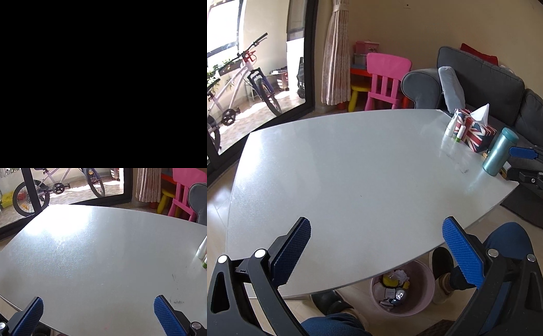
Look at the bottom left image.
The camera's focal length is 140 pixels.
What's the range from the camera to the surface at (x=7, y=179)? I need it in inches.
~80.4 inches.
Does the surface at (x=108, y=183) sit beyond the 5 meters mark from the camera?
No.
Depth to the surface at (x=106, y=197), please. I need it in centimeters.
~153.2 centimeters.
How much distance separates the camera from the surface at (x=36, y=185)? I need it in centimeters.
~135.1 centimeters.
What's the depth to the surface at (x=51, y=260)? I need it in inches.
~15.4 inches.
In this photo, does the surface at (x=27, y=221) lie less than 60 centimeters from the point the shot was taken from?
No.
